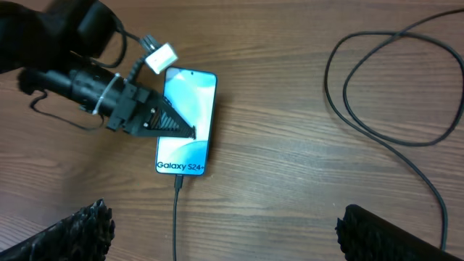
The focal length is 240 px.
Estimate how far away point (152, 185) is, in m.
0.42
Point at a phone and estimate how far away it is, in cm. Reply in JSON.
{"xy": [191, 84], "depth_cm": 34.5}
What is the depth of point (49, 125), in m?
0.51
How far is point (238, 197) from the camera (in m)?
0.38
